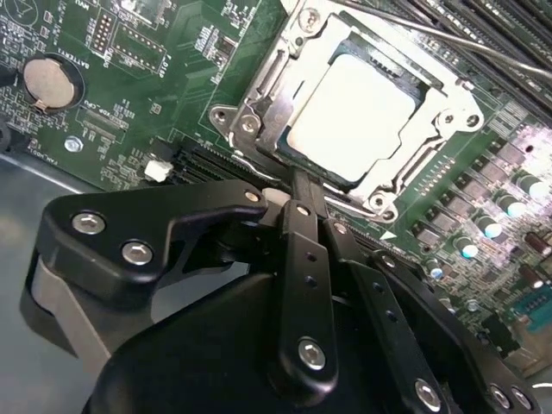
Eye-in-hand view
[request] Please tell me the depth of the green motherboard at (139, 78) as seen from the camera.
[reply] 143 mm
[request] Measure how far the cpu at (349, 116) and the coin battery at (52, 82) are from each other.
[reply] 123 mm
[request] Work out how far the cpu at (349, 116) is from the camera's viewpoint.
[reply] 141 mm
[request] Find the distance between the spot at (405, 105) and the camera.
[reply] 139 mm
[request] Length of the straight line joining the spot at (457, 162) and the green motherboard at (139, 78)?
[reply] 148 mm
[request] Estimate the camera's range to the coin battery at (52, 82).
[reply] 139 mm
